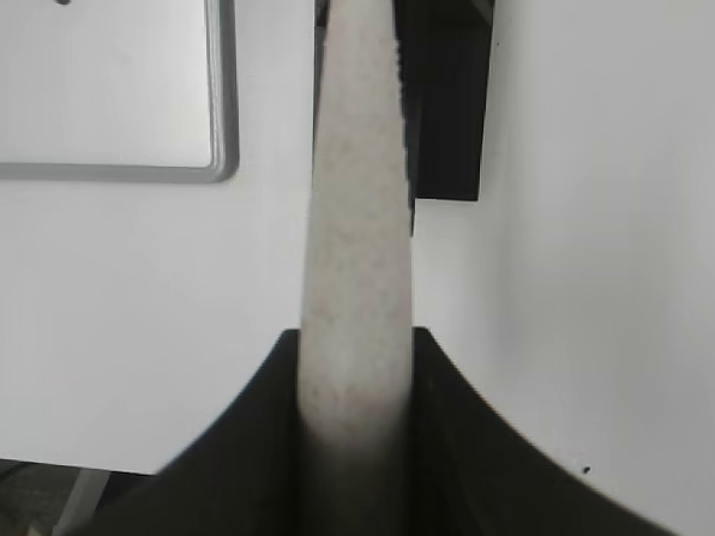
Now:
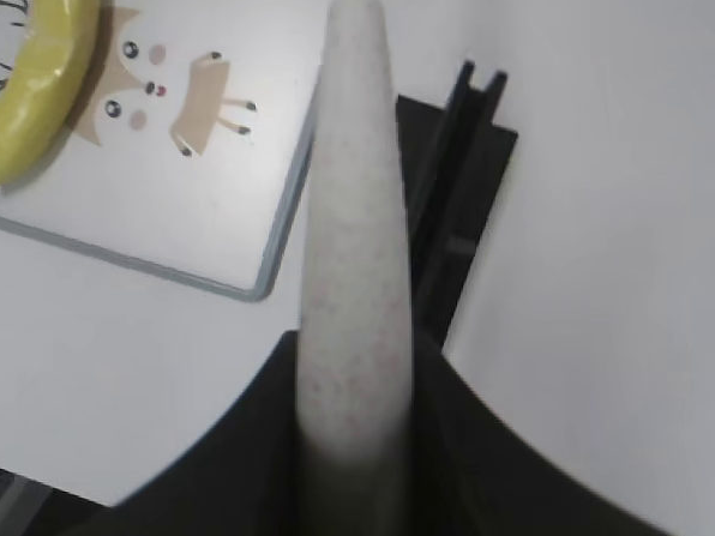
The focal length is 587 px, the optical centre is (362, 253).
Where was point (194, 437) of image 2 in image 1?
[198, 368]
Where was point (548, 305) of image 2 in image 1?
[617, 73]
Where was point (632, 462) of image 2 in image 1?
out of view
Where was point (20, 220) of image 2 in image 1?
out of view
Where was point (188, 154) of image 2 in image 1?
[67, 0]
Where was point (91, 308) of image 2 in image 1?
[22, 243]
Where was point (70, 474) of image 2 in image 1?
[67, 446]
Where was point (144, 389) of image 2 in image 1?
[119, 326]
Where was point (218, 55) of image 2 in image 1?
out of view
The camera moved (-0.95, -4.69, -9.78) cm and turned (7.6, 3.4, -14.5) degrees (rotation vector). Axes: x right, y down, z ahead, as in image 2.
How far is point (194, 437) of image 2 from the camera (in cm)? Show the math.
Match in image 1: (198, 368)
Lens distortion: small
Without the rotation = (198, 368) rotated by (-7.6, -3.4, 14.5) degrees = (119, 401)
Shift in x = 119 - 194 = -75 px
Pixels from centre = 119 - 362 = -243 px
Depth = (focal length * move right - pixels from centre * move ahead) / shift = (587 * (-0.95) - (-243) * (-9.78)) / (-75) = (-557.65 - 2376.54) / (-75) = -2934.19 / (-75) = 39.1 cm
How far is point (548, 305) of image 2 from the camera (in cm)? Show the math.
Match in image 1: (617, 73)
Lens distortion: small
Without the rotation = (617, 73) rotated by (-7.6, -3.4, 14.5) degrees = (597, 219)
Shift in y = 219 - 305 = -86 px
Pixels from centre = 219 - 253 = -34 px
Depth = (focal length * move down - pixels from centre * move ahead) / shift = (587 * (-4.69) - (-34) * (-9.78)) / (-86) = (-2753.03 - 332.52) / (-86) = -3085.55 / (-86) = 35.9 cm
